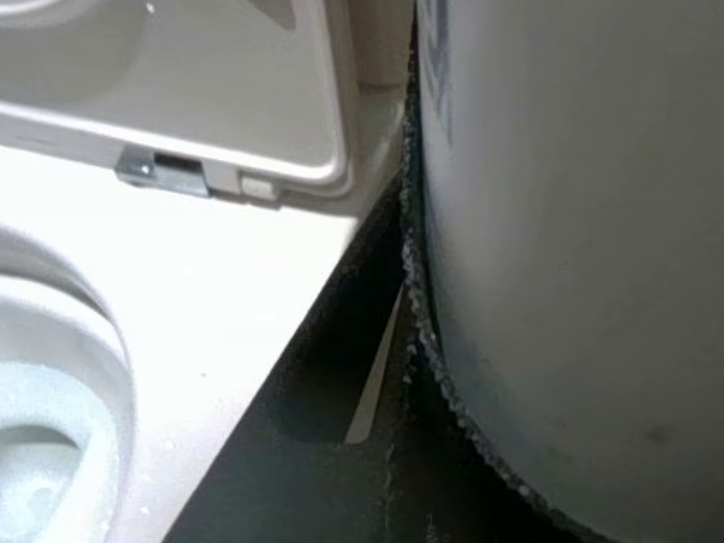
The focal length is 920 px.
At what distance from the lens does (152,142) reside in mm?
531

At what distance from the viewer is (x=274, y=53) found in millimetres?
451

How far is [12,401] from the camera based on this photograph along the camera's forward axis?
2.132ft

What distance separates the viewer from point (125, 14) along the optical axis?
0.448m

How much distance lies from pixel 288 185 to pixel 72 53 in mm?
132

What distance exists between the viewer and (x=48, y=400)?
0.647 meters

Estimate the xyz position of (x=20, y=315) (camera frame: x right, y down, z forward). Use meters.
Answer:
(-0.203, 0.025, 0.609)

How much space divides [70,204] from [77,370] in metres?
0.115

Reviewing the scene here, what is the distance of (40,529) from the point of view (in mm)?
637

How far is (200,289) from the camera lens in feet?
1.808

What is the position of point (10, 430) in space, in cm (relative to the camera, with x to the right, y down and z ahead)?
(-22.3, 10.2, 65.2)

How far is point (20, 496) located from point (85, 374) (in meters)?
0.094

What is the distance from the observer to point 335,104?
47.5 cm

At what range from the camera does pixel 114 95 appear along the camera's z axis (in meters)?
0.505

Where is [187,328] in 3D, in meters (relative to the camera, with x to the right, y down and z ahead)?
(-0.094, 0.031, 0.541)
